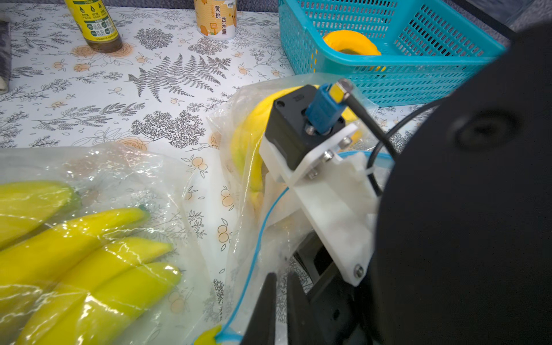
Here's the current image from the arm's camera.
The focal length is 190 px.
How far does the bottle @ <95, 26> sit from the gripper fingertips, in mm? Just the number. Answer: 386
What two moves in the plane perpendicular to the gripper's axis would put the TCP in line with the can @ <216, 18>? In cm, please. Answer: left by 10.8 and up by 15.8
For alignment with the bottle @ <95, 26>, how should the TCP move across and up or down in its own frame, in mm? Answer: left by 252 and up by 134
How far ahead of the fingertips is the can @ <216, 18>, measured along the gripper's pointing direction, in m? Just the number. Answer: 0.349
